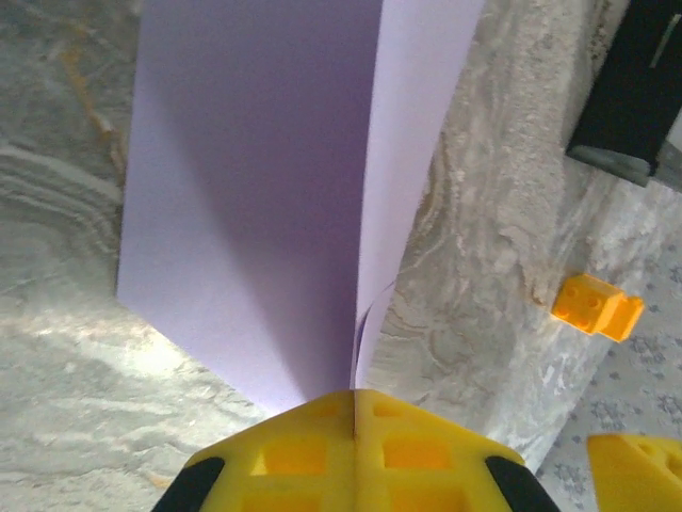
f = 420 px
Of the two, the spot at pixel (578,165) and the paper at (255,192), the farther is the spot at pixel (578,165).
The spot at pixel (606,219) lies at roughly 32 centimeters from the camera.
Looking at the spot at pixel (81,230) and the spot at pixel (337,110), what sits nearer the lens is the spot at pixel (81,230).
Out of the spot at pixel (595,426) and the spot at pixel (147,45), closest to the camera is the spot at pixel (147,45).
